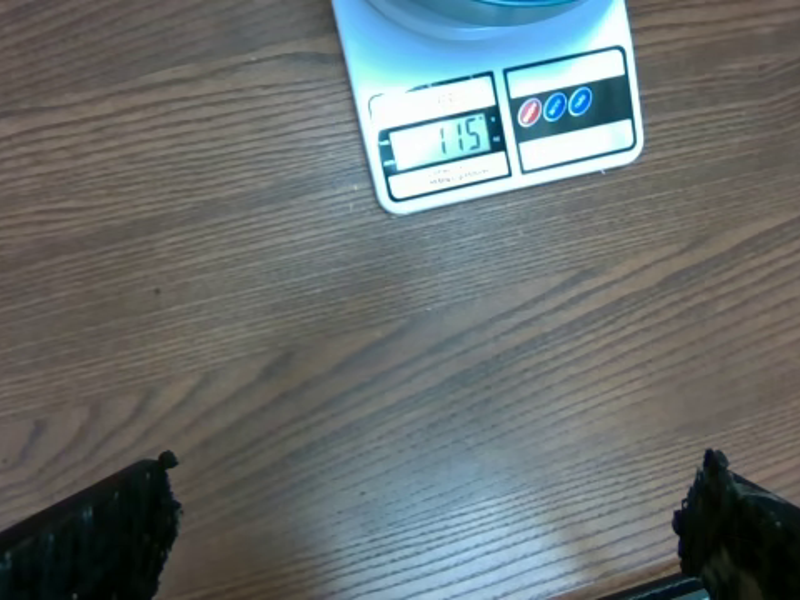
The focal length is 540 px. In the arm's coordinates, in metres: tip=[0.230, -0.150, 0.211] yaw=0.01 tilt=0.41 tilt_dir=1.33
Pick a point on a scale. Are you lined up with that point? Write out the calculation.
Scale: at (499, 110)
Going straight down, the gripper lands at: (395, 335)
Offset right in the picture ≈ 0.054 m
Offset up in the picture ≈ 0.124 m
Picture right, in the arm's axes = (cos(yaw), sin(yaw)) = (cos(0.01), sin(0.01)) = (1.000, 0.010)
Picture up, in the arm's axes = (-sin(yaw), cos(yaw)) = (-0.010, 1.000)
Move = offset right × picture right + offset up × picture up = 0.054 × (1.000, 0.010) + 0.124 × (-0.010, 1.000) = (0.053, 0.125) m
Goal = tip + move = (0.230, -0.150) + (0.053, 0.125) = (0.283, -0.025) m
Distance to move = √(0.053² + 0.125²) = 0.136 m
Lined up (within 0.02 m)? 0.136 ≥ 0.02, so no
